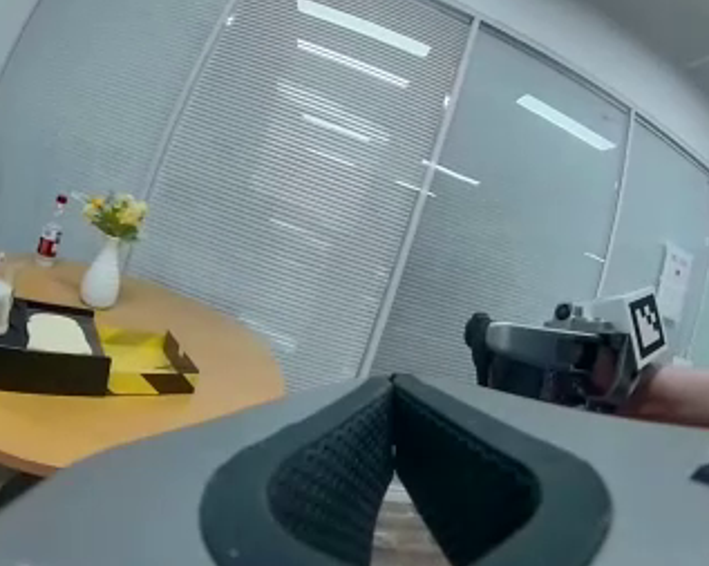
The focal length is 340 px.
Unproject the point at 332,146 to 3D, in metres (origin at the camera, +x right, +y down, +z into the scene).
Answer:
(-0.099, -0.556, 1.306)

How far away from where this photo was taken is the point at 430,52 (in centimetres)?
127.0

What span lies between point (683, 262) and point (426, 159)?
73.77 inches

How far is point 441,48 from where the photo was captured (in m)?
1.27

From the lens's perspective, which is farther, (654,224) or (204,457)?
(654,224)

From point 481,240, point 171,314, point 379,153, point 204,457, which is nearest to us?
point 204,457

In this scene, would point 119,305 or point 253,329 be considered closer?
point 119,305

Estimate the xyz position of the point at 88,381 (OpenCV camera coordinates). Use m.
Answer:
(-0.459, 0.191, 0.523)

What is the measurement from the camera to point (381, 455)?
112 mm

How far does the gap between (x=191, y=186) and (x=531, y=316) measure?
5.370ft

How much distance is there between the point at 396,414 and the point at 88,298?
1023mm

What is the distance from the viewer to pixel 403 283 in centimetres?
143.1

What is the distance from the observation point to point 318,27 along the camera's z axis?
47.50 inches

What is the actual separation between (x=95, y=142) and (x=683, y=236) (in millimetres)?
3284

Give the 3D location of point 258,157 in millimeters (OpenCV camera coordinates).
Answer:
(-401, -496, 1285)

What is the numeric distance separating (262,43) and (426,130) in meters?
0.82

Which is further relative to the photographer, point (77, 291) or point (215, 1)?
point (215, 1)

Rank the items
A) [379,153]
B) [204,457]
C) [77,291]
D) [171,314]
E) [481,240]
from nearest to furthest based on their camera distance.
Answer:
[204,457] < [77,291] < [171,314] < [379,153] < [481,240]

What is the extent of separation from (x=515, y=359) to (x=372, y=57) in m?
1.45

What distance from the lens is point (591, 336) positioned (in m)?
0.25

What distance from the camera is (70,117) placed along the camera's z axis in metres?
1.16

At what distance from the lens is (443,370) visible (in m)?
1.52

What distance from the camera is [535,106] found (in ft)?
4.48
